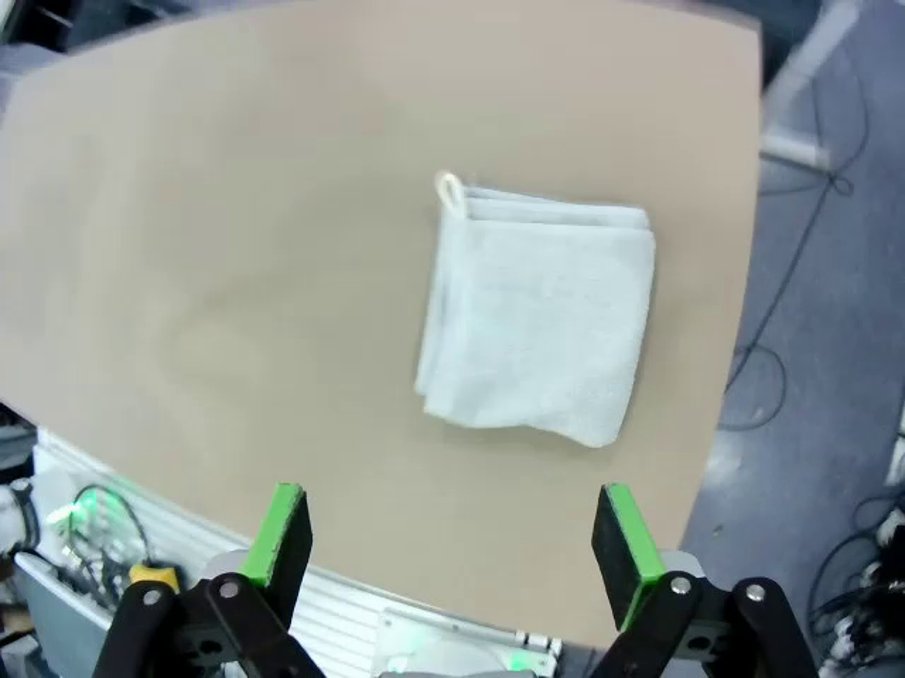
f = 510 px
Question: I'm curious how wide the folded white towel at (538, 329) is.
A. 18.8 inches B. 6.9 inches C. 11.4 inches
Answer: B.

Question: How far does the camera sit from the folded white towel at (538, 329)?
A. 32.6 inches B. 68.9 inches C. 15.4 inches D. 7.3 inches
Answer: C.

